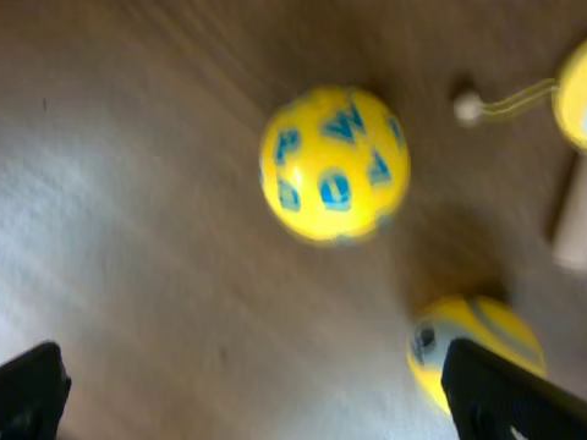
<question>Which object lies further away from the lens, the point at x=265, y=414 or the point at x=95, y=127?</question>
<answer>The point at x=265, y=414</answer>
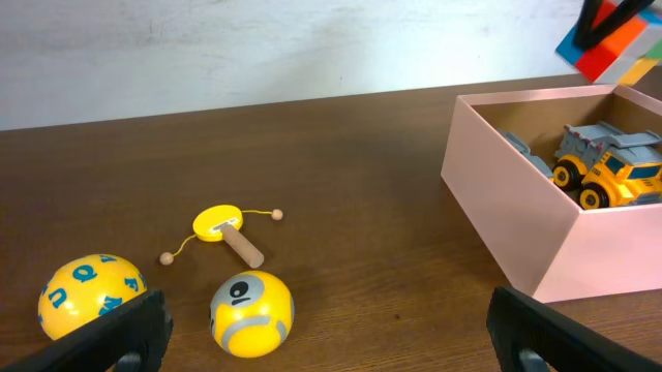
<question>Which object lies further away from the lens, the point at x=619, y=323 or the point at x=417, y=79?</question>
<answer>The point at x=417, y=79</answer>
